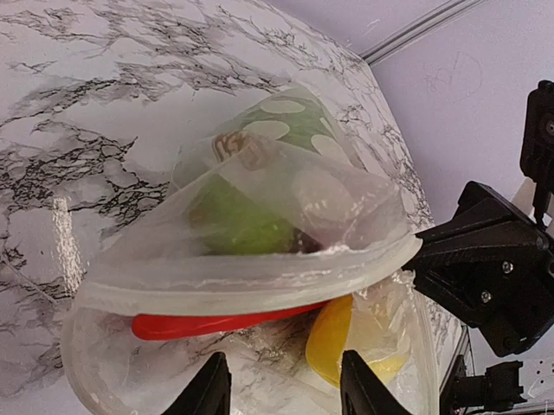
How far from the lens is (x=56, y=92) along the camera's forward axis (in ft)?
0.470

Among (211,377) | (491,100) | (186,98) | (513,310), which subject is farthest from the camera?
(491,100)

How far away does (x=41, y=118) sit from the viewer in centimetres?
13.3

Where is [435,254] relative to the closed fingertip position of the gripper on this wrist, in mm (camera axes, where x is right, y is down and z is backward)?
(67, -35, -24)

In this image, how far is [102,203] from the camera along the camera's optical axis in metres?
0.152

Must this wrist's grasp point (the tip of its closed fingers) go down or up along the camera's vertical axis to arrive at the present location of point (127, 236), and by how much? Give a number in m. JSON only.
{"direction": "up", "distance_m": 0.039}

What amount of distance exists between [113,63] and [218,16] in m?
0.169

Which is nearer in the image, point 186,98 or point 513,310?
point 513,310

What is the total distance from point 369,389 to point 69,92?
0.749 feet

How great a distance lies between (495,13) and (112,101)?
781 mm

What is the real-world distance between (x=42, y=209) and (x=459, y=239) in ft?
0.712

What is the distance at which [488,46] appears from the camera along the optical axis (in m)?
0.478

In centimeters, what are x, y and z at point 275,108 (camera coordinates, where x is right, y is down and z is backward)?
(-0.5, -8.1, -21.5)

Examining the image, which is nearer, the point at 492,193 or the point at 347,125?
the point at 492,193

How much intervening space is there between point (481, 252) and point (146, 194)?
0.194 meters

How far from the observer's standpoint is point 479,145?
21.10 inches

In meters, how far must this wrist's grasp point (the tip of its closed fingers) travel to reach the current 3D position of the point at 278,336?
0.126

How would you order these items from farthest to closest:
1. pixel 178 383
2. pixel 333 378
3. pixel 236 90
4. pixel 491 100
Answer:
pixel 491 100
pixel 236 90
pixel 333 378
pixel 178 383

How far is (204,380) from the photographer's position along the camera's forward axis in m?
0.072

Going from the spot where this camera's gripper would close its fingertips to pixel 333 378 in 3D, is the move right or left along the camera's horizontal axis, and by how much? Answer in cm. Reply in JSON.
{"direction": "right", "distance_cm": 3.5}

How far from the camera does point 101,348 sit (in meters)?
0.126

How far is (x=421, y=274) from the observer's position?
12.4 cm

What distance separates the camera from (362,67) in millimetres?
603

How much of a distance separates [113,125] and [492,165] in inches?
26.59

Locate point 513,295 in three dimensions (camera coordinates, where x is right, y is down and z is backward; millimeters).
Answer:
(127, 45, -122)

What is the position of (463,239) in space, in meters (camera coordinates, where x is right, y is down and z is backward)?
(0.085, 0.013, -0.119)

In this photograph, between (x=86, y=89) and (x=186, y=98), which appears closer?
(x=86, y=89)
